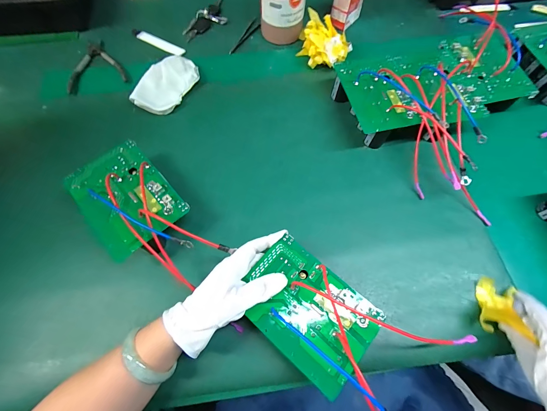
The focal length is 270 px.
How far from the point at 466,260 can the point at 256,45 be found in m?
0.567

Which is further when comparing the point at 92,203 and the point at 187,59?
the point at 187,59

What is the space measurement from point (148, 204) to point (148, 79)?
0.276m

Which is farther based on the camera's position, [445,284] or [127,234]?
[445,284]

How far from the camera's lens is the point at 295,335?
31.4 centimetres

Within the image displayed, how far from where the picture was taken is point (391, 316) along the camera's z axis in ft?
1.212

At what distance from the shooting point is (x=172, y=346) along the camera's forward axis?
294 millimetres

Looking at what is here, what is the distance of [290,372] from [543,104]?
0.661 metres

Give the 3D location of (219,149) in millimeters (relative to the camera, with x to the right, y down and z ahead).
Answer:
(-96, -99, 481)

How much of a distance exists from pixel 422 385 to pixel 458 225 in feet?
0.799

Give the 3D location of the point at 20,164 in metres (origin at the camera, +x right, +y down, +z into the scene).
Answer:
(-0.559, -0.091, 0.598)

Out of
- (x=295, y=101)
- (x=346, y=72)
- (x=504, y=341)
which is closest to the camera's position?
(x=504, y=341)

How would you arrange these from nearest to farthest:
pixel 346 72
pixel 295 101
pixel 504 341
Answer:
pixel 504 341, pixel 346 72, pixel 295 101

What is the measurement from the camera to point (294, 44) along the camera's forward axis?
58.1 cm

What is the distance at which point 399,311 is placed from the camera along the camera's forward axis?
0.373 meters

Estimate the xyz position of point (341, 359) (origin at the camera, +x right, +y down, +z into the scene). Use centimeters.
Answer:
(7.5, 17.1, 30.0)

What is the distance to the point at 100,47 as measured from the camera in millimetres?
567

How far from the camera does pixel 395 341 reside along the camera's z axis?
0.359 meters

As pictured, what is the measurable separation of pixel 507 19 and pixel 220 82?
2.182 ft

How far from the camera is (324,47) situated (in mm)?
514

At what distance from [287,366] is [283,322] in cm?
7.8

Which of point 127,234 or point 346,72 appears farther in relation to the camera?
point 346,72

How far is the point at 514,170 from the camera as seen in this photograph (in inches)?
18.99
